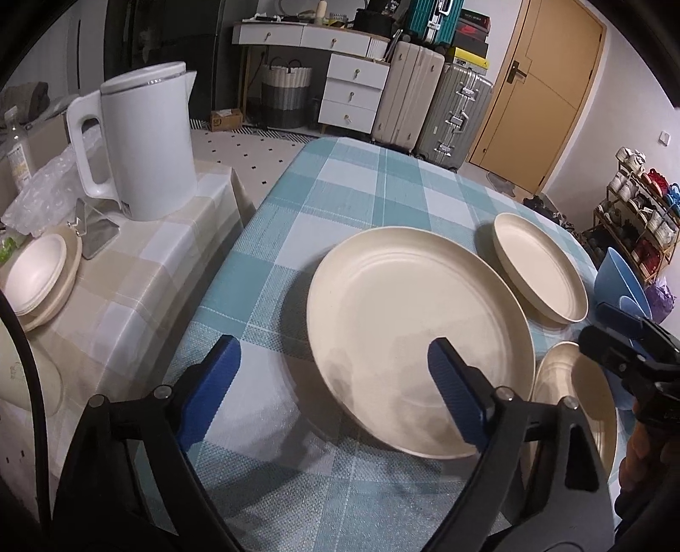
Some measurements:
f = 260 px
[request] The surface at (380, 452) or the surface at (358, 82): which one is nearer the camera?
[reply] The surface at (380, 452).
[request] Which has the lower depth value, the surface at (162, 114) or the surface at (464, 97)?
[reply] The surface at (162, 114).
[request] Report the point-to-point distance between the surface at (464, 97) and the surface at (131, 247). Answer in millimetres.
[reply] 2117 millimeters.
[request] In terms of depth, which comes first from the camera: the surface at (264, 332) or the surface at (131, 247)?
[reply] The surface at (264, 332).
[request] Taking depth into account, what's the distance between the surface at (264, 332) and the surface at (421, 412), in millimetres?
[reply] 134 millimeters.
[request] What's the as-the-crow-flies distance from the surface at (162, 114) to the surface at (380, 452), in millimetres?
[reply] 471 millimeters.
